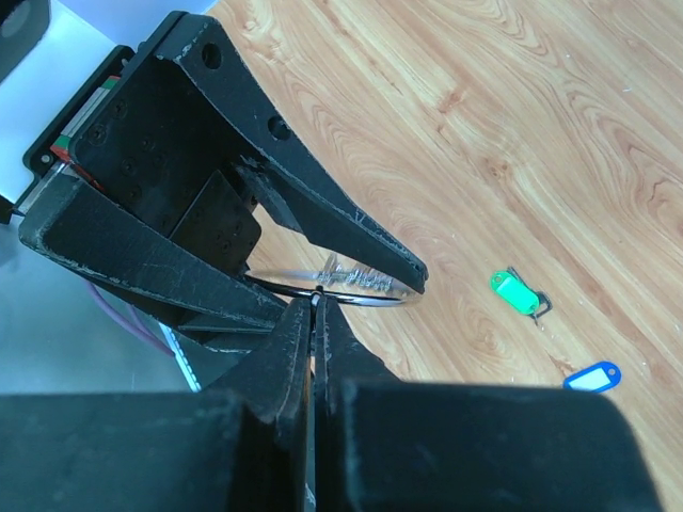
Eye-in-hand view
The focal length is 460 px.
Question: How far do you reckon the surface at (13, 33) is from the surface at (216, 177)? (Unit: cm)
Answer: Roughly 7.7cm.

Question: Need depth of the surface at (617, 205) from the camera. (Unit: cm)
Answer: Close to 43.3cm.

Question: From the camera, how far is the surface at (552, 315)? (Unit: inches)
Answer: That's 17.0in.

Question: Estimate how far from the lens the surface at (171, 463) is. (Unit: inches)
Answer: It's about 1.2in away.

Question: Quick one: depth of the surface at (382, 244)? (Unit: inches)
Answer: About 6.7in.

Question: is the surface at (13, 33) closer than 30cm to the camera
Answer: yep

